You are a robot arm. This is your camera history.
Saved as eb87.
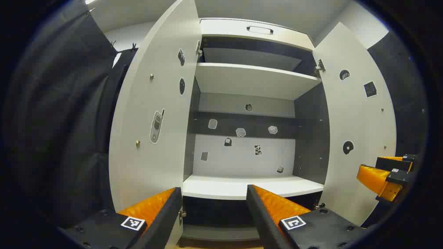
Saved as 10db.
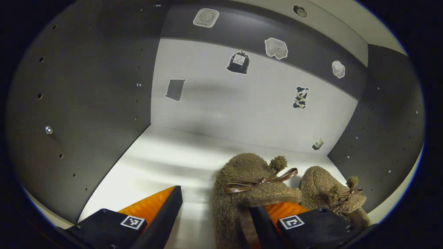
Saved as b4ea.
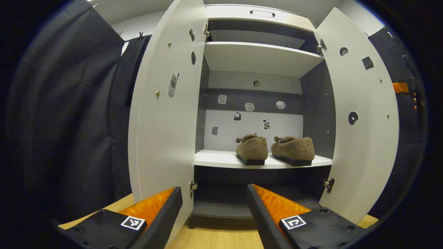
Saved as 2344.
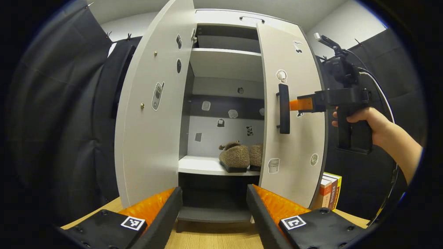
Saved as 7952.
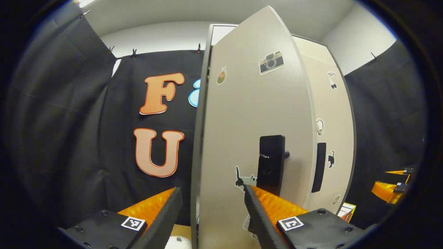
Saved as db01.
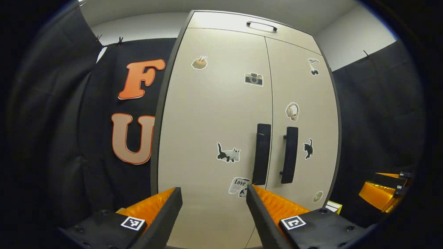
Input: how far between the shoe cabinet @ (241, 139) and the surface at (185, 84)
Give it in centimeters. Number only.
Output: 19.7
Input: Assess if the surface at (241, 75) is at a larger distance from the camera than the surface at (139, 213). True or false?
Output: True.
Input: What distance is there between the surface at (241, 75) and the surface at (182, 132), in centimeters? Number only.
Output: 21.5
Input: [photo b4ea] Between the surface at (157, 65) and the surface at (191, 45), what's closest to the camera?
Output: surface at (157, 65)
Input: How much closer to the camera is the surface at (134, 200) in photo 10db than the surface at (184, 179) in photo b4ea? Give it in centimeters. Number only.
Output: 18.1
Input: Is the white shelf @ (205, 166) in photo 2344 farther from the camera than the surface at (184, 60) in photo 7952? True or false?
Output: False.
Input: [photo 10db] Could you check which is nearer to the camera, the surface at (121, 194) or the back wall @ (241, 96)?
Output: surface at (121, 194)
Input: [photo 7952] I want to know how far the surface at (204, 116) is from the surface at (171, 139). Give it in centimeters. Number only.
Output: 50.2
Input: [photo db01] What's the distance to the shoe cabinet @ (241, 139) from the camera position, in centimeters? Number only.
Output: 30.7
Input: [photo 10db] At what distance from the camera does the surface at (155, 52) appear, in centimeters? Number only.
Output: 20.0
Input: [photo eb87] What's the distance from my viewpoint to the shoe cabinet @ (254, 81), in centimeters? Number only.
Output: 52.9
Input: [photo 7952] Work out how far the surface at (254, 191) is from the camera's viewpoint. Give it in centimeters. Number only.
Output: 13.0
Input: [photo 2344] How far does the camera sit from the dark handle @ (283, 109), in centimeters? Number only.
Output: 34.5
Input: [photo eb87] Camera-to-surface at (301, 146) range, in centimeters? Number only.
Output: 58.0
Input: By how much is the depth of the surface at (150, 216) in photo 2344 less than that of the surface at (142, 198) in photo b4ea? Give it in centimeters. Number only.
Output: 5.6
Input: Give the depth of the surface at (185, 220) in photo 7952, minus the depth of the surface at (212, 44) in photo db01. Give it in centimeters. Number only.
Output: 37.7
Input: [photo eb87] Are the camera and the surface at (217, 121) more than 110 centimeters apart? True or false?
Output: False.
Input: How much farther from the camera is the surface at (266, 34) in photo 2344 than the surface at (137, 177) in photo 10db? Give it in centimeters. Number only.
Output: 26.6
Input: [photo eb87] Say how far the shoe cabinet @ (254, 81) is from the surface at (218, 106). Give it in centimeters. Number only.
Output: 22.7
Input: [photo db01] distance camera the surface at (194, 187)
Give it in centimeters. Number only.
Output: 28.0
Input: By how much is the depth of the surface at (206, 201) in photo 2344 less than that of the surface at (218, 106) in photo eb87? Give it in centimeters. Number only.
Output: 17.8
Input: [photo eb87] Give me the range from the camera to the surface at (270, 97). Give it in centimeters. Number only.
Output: 67.7
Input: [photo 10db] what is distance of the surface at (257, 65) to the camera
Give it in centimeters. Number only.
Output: 22.2
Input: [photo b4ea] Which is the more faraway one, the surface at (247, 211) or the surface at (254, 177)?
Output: surface at (254, 177)
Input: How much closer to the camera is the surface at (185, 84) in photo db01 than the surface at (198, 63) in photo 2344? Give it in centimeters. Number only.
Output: 22.6
